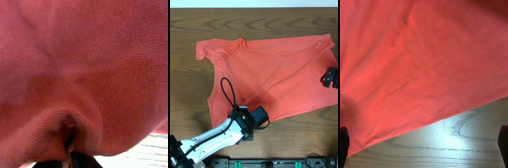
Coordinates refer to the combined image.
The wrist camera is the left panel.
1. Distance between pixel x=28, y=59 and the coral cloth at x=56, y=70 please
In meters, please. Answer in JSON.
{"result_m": 0.016}
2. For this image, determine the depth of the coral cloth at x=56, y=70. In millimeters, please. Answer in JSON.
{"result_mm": 79}
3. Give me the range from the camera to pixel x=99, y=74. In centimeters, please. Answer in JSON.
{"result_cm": 7.8}
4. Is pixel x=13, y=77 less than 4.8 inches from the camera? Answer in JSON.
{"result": true}
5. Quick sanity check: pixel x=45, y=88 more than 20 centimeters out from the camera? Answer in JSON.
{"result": false}
